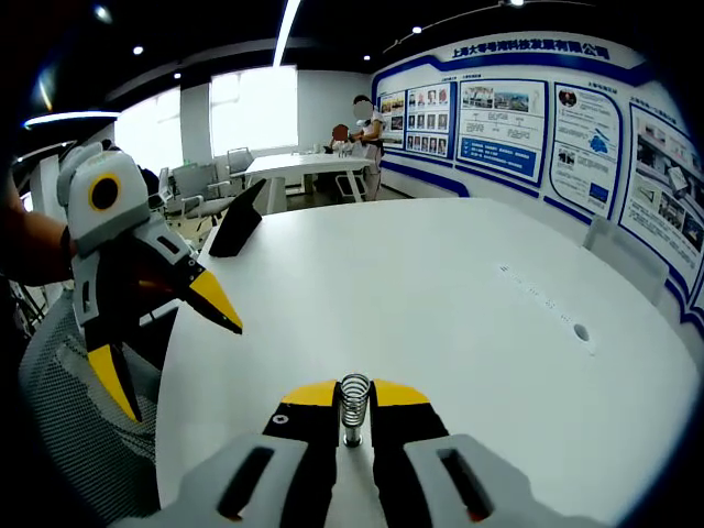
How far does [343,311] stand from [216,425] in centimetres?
21.4

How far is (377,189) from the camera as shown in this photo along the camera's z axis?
2.571 metres

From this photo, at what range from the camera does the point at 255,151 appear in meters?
3.711

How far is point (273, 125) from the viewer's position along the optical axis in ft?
11.689

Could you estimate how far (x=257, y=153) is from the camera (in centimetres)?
374.9

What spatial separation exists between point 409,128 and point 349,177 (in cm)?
194.9

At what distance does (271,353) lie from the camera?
243 mm

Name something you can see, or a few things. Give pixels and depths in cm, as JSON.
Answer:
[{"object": "spring", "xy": [353, 394], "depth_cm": 11.1}, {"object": "pin", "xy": [350, 436], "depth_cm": 14.5}]

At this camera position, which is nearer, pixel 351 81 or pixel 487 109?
pixel 487 109

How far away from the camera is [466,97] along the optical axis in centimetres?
188.3

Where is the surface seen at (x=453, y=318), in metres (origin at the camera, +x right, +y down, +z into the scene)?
(0.134, 0.064, 0.295)

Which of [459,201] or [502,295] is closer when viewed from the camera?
[502,295]

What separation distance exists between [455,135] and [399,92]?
155.0cm

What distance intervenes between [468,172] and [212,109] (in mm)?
4467

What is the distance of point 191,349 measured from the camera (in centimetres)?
23.3

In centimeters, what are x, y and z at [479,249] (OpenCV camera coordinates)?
(28.0, -5.2, 47.5)

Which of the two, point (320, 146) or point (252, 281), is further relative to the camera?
point (320, 146)

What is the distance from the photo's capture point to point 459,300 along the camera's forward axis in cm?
32.6
